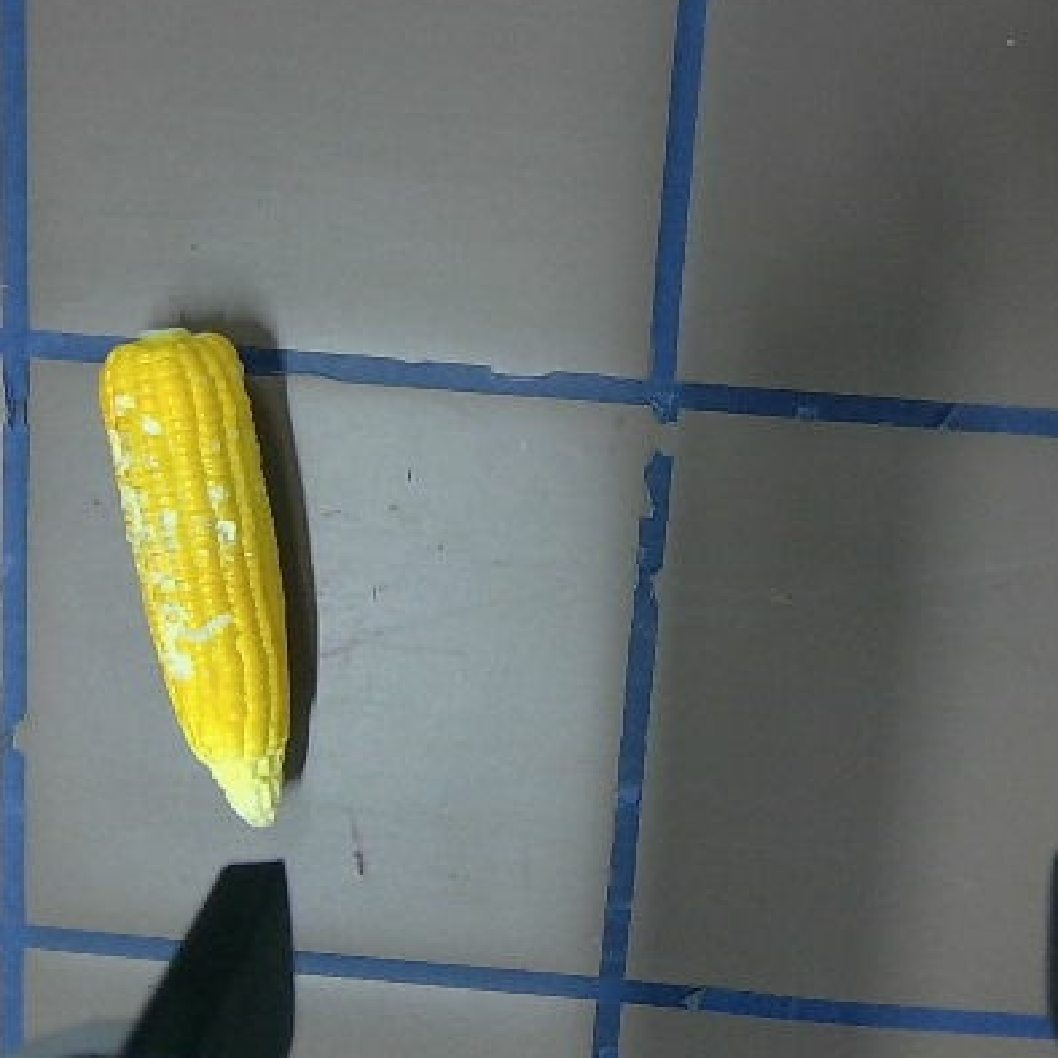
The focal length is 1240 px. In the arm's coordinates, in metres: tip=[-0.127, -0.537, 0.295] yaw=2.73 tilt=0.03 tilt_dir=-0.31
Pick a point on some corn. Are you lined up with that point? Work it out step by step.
Corn: pixel (175, 409)
Spot straight below the gripper: (625, 503)
Error right in the image ≈ -0.148 m
Error up in the image ≈ 0.041 m
Image right, in the arm's axes = (cos(yaw), sin(yaw)) = (cos(2.73), sin(2.73)) = (-0.916, 0.400)
Image up, in the arm's axes = (-sin(yaw), cos(yaw)) = (-0.400, -0.916)
Move = error right × image right + error up × image up = -0.148 × (-0.916, 0.400) + 0.041 × (-0.400, -0.916) = (0.119, -0.097) m
New position = tip + move = (-0.127, -0.537) + (0.119, -0.097) = (-0.008, -0.634) m
Length of the move = √(0.119² + (-0.097)²) = 0.154 m
Lined up (within 0.02 m)? 0.154 ≥ 0.02, so no
